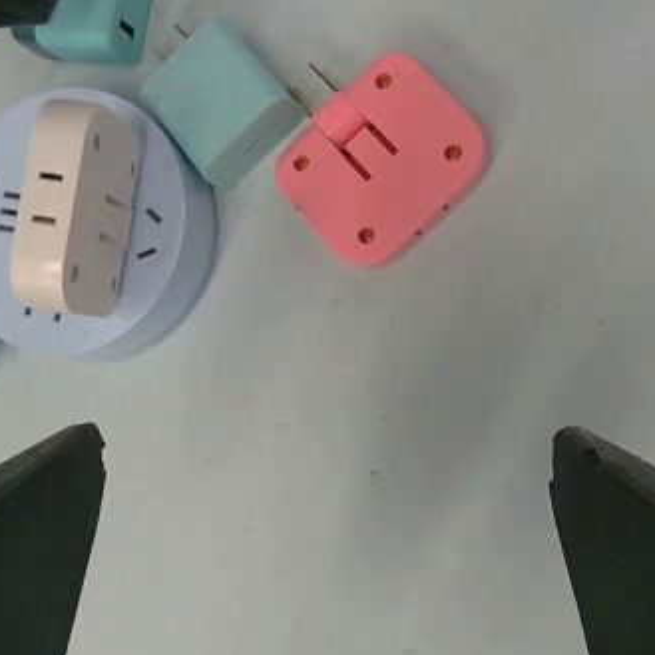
Q1. Packing a shelf left to right in the order shown in the photo, does the light teal plug @ <227, 112> go in after or before the white adapter @ <76, 192>?
A1. after

Q2. If I want a cropped picture showing the pink adapter @ <391, 152> without the light teal plug @ <227, 112>, should I cut from the right or left side?
A2. left

Q3. Which way should the wrist camera pan, right or left, to push the white adapter @ <76, 192> out of the image soonest?
A3. right

